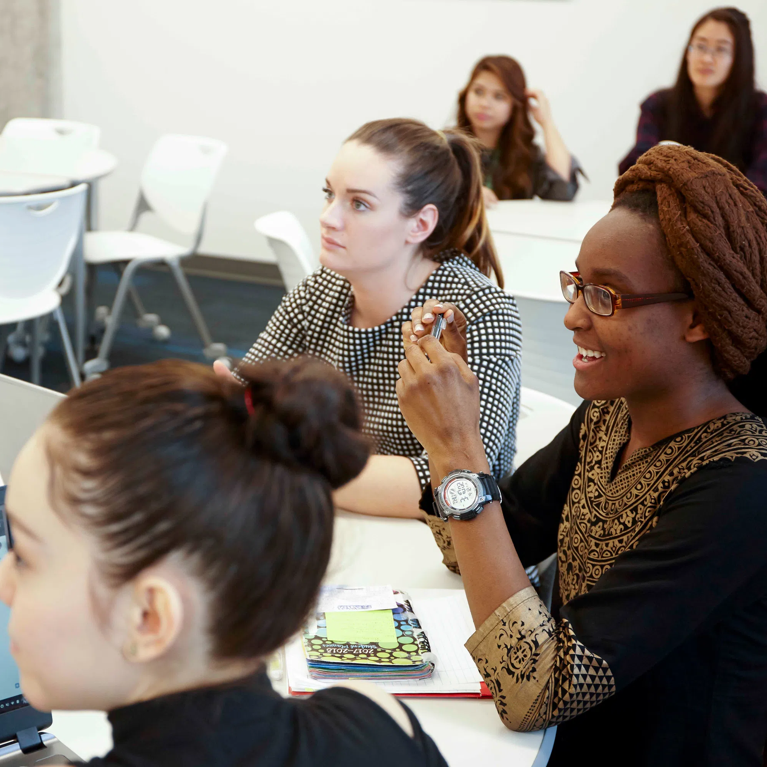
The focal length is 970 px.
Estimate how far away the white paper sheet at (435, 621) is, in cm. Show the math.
Endpoints: (284, 661), (473, 661)
True size ≈ 22.6 cm
Apparent size = 473 - 284 = 189 px
Depth = focal length × true size / apparent size = 970 × 22.6 / 189 = 116.0 cm
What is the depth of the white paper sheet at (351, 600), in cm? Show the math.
Endpoints: (318, 598), (394, 596)
True size ≈ 9.6 cm
Apparent size = √((394 - 318)² + (598 - 596)²) = 76 px
Depth = focal length × true size / apparent size = 970 × 9.6 / 76 = 122.5 cm
